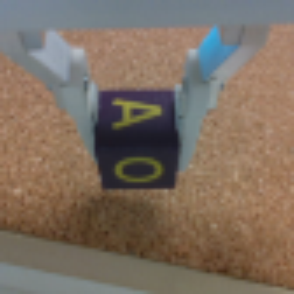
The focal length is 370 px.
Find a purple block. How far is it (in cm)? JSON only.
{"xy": [138, 141], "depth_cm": 16.2}
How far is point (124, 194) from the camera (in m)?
0.217
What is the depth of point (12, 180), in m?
0.209
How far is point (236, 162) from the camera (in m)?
0.252
